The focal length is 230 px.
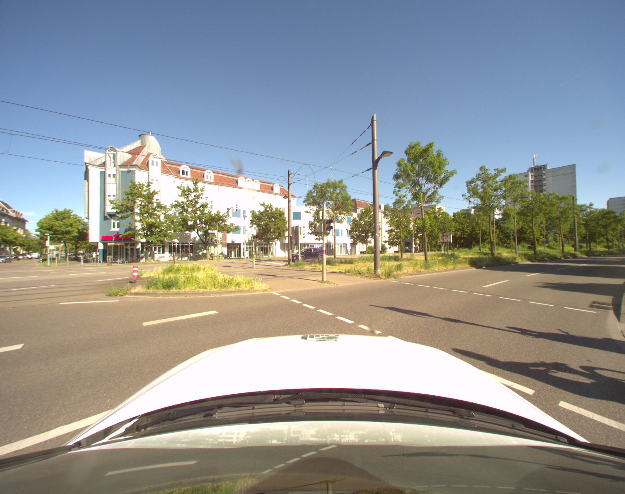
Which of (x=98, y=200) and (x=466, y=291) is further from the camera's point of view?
(x=98, y=200)

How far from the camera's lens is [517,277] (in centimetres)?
1182

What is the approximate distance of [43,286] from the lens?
10.2 metres

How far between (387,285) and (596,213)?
4636 centimetres

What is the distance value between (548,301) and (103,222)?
46.4m

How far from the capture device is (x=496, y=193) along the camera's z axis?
1953 centimetres

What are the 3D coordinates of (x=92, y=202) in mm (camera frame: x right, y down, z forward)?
(-31928, -5971, 33270)

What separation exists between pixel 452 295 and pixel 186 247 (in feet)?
142

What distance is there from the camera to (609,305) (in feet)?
21.0

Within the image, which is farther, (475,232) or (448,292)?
(475,232)

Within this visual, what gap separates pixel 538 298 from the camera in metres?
7.22

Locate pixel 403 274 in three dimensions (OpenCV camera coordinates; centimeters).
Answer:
(458, 150, 1236)

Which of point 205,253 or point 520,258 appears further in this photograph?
point 205,253

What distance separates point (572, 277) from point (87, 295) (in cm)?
2092

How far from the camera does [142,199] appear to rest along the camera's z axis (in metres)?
28.7

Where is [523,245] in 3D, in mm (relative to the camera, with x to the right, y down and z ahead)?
(63567, -89, 71834)

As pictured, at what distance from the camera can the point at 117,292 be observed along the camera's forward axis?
7.51 meters

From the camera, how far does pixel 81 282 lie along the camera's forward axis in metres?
11.6

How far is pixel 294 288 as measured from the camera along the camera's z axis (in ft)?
28.9

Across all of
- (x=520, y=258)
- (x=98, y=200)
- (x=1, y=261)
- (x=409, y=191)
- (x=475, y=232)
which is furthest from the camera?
(x=475, y=232)

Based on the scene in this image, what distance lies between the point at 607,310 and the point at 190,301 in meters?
11.0

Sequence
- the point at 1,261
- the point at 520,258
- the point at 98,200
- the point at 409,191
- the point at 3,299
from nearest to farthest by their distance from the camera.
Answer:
1. the point at 3,299
2. the point at 409,191
3. the point at 520,258
4. the point at 98,200
5. the point at 1,261

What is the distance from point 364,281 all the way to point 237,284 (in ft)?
17.9
